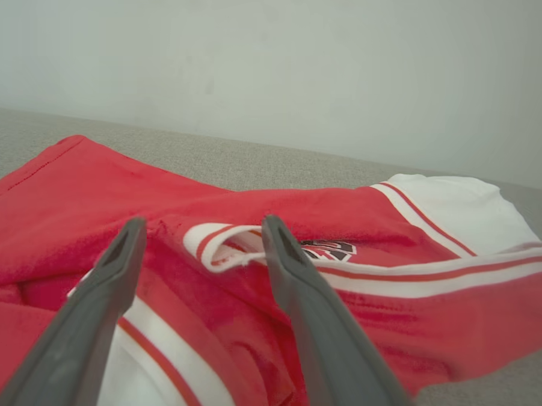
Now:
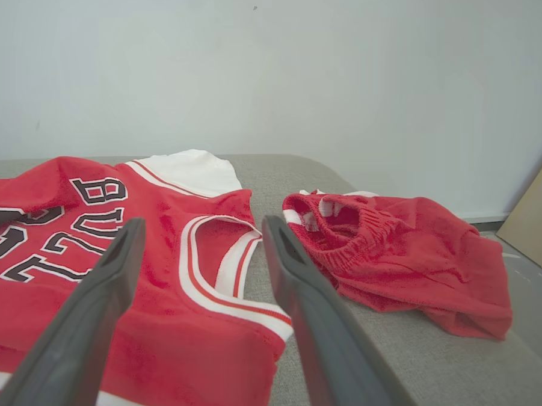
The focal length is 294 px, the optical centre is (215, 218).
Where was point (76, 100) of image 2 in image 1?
[274, 61]
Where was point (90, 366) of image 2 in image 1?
on the gripper
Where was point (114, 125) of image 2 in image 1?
[311, 99]
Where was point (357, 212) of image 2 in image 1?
out of view
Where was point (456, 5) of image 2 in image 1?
out of view
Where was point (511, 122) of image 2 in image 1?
out of view
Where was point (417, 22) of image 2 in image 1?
out of view
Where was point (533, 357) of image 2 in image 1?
out of view
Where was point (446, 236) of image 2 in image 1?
out of view
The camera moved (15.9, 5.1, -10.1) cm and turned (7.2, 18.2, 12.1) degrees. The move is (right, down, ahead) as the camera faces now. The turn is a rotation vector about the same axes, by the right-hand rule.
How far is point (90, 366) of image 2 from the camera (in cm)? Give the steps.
Match in image 1: it moves with the camera, so can't triangulate
Estimated depth ≈ 6.5 cm
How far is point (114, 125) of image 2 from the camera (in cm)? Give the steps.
Match in image 1: (311, 99)
Lens distortion: small
Without the rotation = (311, 99) rotated by (-7.2, -18.2, -12.1) degrees = (192, 137)
Parallax in x = 192 − 114 = 78 px
Pixels from centre = 192 − 215 = -23 px
Depth = (focal length × move right − pixels from centre × move ahead) / parallax = (294 × 15.9 − (-23) × (-10.1)) / 78 = (4674.6 − 232.3) / 78 = 4442.3 / 78 = 57.0 cm
